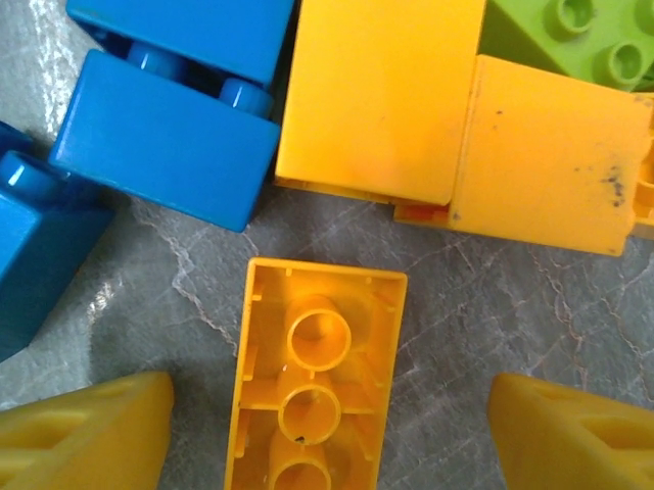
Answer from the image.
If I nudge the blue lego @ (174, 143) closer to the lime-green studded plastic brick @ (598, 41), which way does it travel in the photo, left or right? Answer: Right.
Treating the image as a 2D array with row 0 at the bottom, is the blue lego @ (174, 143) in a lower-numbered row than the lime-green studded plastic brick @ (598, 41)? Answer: Yes.
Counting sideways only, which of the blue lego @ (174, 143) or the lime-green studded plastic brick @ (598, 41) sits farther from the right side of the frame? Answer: The blue lego.
